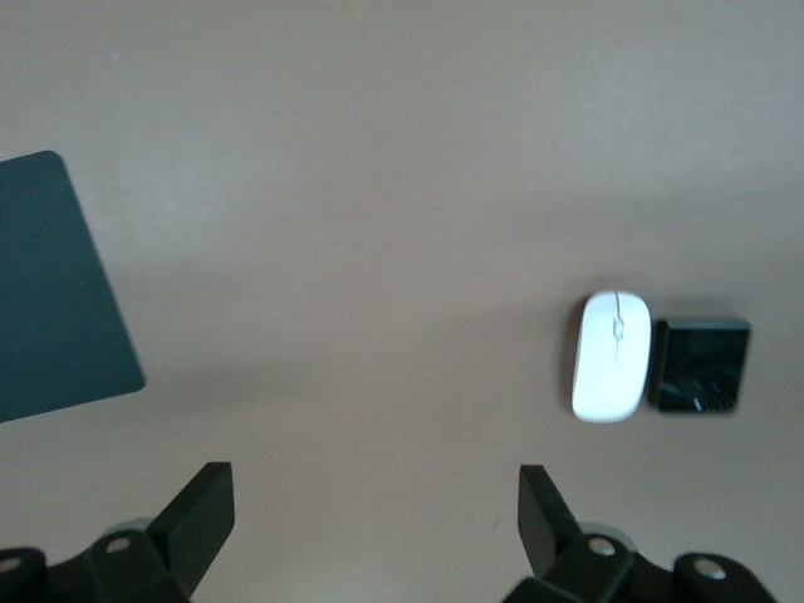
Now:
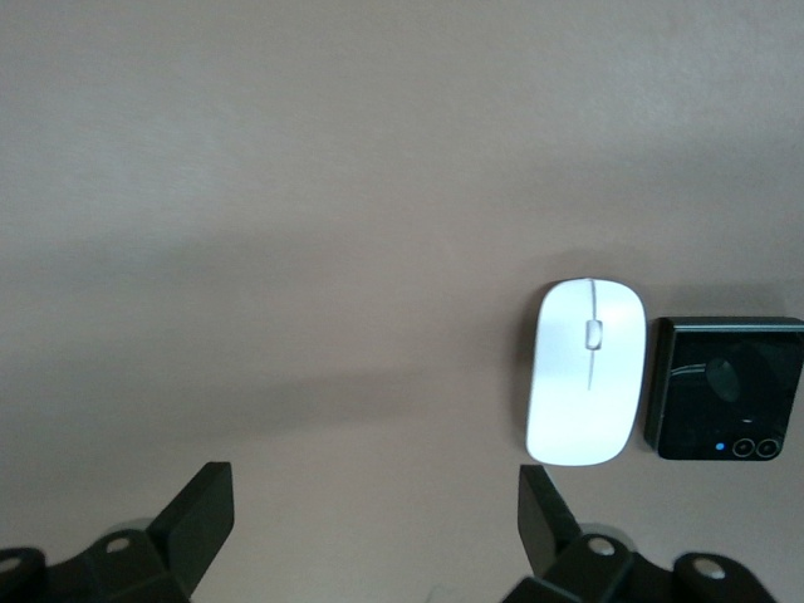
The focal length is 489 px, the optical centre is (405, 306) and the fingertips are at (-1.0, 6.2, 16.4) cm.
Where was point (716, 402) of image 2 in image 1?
[696, 376]
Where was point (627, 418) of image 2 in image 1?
[638, 387]
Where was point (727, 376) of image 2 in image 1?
[702, 359]
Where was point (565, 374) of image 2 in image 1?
[599, 356]
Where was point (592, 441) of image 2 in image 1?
[615, 402]
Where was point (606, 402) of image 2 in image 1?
[625, 374]
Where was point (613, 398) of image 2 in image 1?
[630, 372]
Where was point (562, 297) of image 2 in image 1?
[597, 304]
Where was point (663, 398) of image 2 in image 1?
[661, 373]
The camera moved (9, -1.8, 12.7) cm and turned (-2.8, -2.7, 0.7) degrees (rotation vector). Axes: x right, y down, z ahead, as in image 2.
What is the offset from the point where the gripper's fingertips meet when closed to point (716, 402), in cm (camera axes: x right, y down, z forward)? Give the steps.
Match in image 1: (696, 376)
Lens distortion: small
Without the rotation = (696, 376) rotated by (2.8, 2.7, -0.7) degrees = (727, 350)
Disparity in y = 350 - 402 = -52 px
Pixels from centre = 350 - 306 = 44 px
Depth = (focal length * move down - pixels from centre * move ahead) / disparity = (489 * (-1.8) - 44 * 12.7) / (-52) = (-880.2 - 558.8) / (-52) = -1439 / (-52) = 27.7 cm
Right of the camera ~ 17.8 cm
Down from the camera ~ 5.5 cm
From the fingertips = (right, down, depth) - fingertips = (17.8, 5.5, 27.7) - (-1.0, 6.2, 16.4) = (18.8, -0.7, 11.3) cm
Is that point where the fingertips would close? no
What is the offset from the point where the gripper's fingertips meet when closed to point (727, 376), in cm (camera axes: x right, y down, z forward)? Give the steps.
Match in image 1: (702, 359)
Lens distortion: small
Without the rotation = (702, 359) rotated by (2.8, 2.7, -0.7) degrees = (734, 332)
Disparity in y = 332 - 376 = -44 px
Pixels from centre = 332 - 306 = 26 px
Depth = (focal length * move down - pixels from centre * move ahead) / disparity = (489 * (-1.8) - 26 * 12.7) / (-44) = (-880.2 - 330.2) / (-44) = -1210.4 / (-44) = 27.5 cm
Right of the camera ~ 18.3 cm
Down from the camera ~ 3.9 cm
From the fingertips = (right, down, depth) - fingertips = (18.3, 3.9, 27.5) - (-1.0, 6.2, 16.4) = (19.3, -2.3, 11.1) cm
Is that point where the fingertips would close? no
